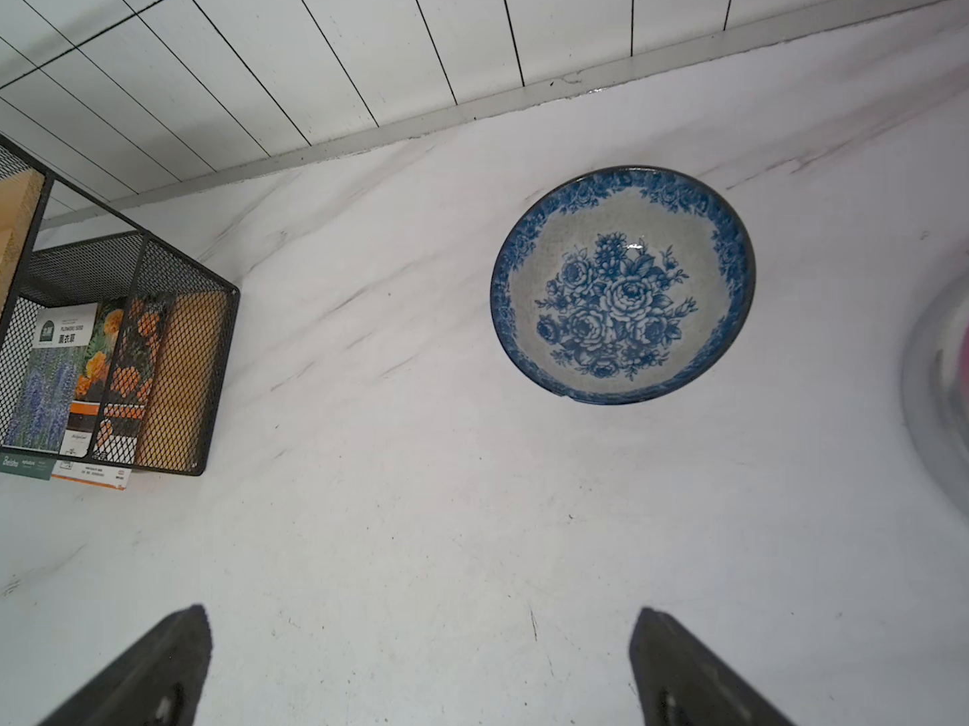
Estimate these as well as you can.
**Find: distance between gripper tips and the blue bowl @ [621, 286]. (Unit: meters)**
Distance from the claw tips to the blue bowl @ [621, 286] is estimated at 0.230 metres.

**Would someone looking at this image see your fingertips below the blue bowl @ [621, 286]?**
Yes.

